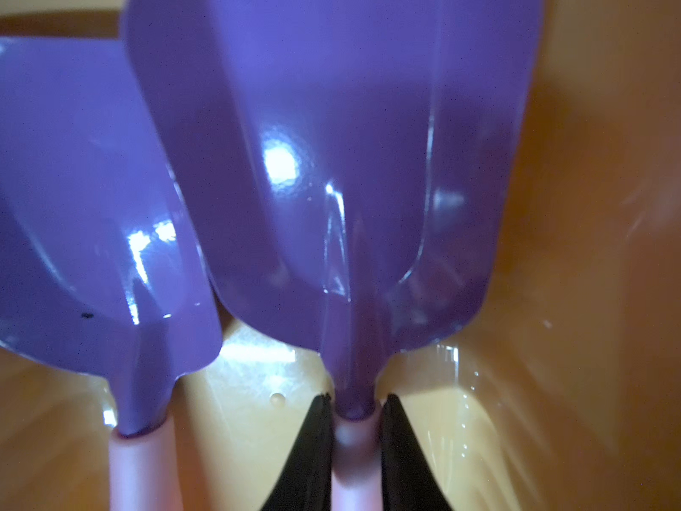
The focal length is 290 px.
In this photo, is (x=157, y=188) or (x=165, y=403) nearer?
(x=157, y=188)

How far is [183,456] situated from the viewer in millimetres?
116

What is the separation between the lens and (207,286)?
0.299 ft

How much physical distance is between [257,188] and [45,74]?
50 millimetres

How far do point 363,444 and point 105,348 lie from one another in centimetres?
8.5

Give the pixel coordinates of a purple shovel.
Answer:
(349,177)

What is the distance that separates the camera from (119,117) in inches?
2.80

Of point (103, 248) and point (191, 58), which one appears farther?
point (103, 248)

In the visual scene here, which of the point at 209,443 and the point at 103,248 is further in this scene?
the point at 209,443

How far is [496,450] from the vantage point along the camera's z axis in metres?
0.09

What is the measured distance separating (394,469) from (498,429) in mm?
44

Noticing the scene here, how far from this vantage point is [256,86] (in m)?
0.07

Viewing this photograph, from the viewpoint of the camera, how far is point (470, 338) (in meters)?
0.09

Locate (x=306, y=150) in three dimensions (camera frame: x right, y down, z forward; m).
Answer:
(-0.008, -0.024, 0.071)

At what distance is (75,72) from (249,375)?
91mm

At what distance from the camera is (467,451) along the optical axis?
0.348ft

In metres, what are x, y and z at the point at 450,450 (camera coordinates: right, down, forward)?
(0.042, 0.069, 0.109)

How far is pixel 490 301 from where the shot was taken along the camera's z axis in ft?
0.28
